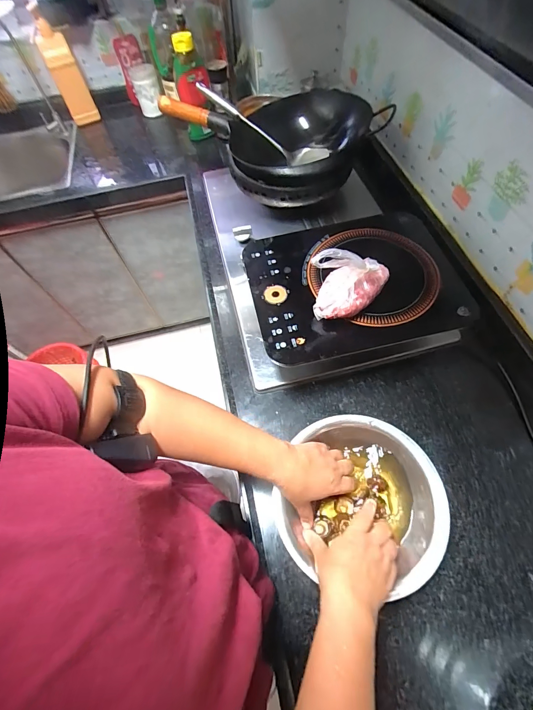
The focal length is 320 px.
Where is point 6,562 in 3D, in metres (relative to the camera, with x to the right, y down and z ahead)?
(-0.135, 0.107, 0.167)

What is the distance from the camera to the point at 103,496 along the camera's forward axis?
0.739 feet

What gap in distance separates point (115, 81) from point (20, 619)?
58.39 inches

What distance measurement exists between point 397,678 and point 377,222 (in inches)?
28.48

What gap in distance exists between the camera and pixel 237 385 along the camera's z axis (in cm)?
60.6

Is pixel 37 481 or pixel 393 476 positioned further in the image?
pixel 393 476

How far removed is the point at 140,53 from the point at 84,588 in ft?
5.024

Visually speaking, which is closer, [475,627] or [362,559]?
[362,559]

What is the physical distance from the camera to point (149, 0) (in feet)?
3.028

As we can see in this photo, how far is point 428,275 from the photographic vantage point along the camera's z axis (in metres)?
0.535

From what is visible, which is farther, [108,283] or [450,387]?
[108,283]

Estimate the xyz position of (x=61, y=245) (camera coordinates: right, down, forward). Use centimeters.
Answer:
(-69.4, -37.0, 108.6)

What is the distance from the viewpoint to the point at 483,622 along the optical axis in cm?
42.1

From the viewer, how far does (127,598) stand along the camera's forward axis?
0.642 feet

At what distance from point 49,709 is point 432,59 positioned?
107.9 centimetres

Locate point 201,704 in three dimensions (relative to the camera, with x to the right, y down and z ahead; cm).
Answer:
(-4.0, 21.8, 20.1)

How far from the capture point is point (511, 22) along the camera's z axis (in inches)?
29.37

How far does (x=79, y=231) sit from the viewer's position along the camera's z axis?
105.6cm

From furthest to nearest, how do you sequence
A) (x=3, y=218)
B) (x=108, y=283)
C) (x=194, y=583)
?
(x=108, y=283)
(x=3, y=218)
(x=194, y=583)

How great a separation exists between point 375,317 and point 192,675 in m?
0.478

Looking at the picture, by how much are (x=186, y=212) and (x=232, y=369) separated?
2.300 feet

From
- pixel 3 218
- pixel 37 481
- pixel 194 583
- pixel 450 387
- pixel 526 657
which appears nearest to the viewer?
pixel 37 481

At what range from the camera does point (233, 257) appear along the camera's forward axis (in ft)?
5.223
